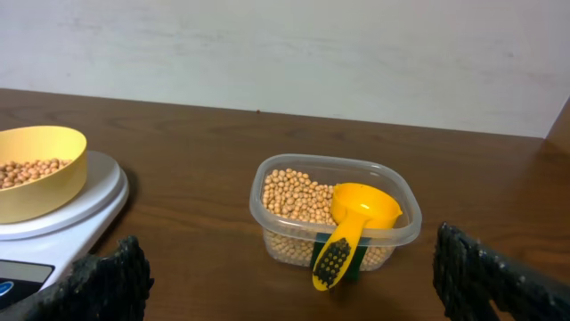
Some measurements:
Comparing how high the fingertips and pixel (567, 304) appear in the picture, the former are higher.
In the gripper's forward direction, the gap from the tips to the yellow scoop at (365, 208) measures 16.5 cm.
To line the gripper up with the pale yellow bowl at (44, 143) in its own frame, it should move 26.6 cm to the left and 4.5 cm down.
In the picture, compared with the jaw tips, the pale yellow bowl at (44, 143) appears higher.
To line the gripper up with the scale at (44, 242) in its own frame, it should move 21.8 cm to the left and 10.7 cm down.
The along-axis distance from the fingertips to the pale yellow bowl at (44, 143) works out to 22.4 cm.
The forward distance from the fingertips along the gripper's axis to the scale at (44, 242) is 13.3 cm.
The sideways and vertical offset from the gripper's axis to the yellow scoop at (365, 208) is 8.0 cm to the right and 8.9 cm down.
